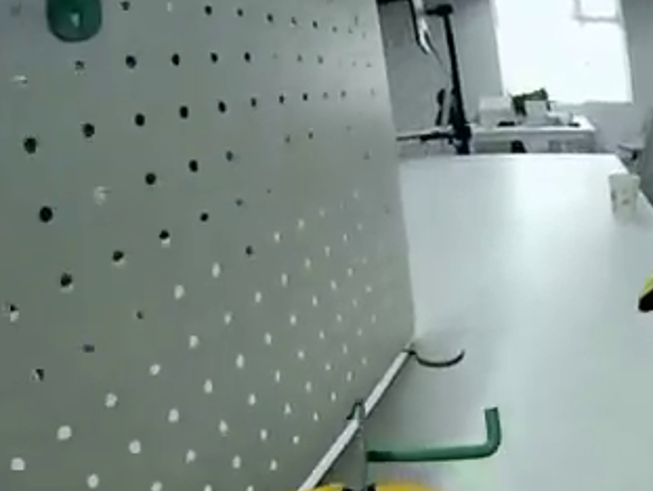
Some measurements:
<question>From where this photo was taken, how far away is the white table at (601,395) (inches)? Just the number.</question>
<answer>12.3</answer>
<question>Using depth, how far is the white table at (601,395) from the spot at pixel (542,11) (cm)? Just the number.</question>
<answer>573.7</answer>
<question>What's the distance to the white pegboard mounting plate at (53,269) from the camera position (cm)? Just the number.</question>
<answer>13.9</answer>
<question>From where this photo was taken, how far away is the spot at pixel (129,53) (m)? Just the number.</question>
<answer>0.161</answer>
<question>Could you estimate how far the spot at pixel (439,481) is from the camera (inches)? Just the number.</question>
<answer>10.7</answer>
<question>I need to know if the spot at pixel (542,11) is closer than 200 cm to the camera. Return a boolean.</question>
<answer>false</answer>
